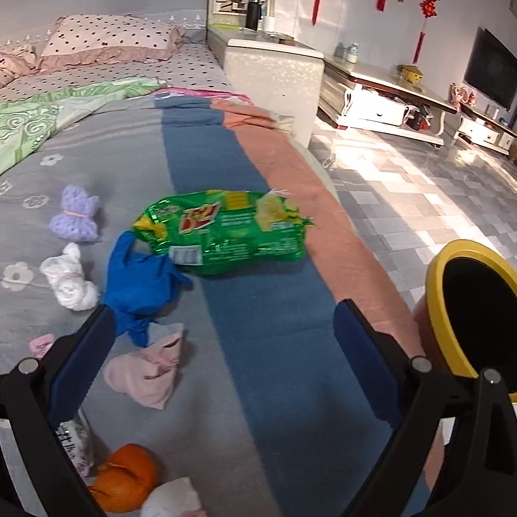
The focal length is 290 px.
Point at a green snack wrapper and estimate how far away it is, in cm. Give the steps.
Location: (225, 231)
Edges: (215, 189), (228, 272)
Apparent size = √((228 - 215)² + (272 - 189)²) = 84 px
True size ≈ 8.3 cm
Distance = focal length · true size / apparent size = 290 · 8.3 / 84 = 28.7 cm
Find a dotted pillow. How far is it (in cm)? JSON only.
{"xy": [111, 36], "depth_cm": 119.2}
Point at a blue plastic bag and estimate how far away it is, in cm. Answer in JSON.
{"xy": [140, 282], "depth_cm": 26.5}
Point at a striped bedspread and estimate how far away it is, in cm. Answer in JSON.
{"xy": [262, 400], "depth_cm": 20.8}
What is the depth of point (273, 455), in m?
0.172
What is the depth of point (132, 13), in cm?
137.1
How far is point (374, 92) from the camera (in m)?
1.736
